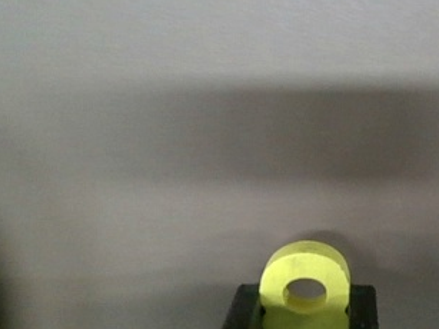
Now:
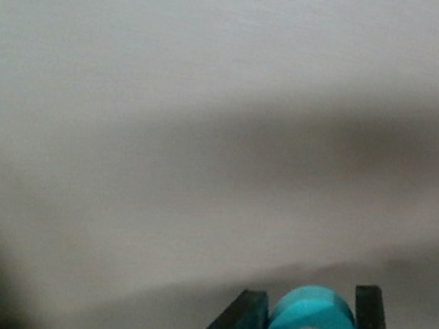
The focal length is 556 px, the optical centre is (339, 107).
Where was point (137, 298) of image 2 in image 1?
[125, 295]
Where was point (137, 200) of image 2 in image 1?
[142, 197]
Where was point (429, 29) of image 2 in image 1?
out of view
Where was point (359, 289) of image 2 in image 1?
on the gripper
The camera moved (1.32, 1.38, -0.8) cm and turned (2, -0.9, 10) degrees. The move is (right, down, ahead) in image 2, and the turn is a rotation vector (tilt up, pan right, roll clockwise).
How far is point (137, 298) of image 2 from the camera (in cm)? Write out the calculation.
Same point in image 1: (125, 295)
Lens distortion: small
Without the rotation = (125, 295) rotated by (-2, 0.9, -10) degrees = (170, 350)
Shift in y = 350 - 298 = 52 px
Pixels from centre = 350 - 107 = 243 px
Depth = (focal length * move down - pixels from centre * move ahead) / shift = (556 * 1.38 - 243 * (-0.8)) / 52 = (767.28 - (-194.4)) / 52 = 961.68 / 52 = 18.5 cm
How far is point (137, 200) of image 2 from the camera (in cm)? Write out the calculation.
Same point in image 1: (142, 197)
Lens distortion: small
Without the rotation = (142, 197) rotated by (-2, 0.9, -10) degrees = (171, 249)
Shift in y = 249 - 200 = 49 px
Pixels from centre = 249 - 107 = 142 px
Depth = (focal length * move down - pixels from centre * move ahead) / shift = (556 * 1.38 - 142 * (-0.8)) / 49 = (767.28 - (-113.6)) / 49 = 880.88 / 49 = 18.0 cm
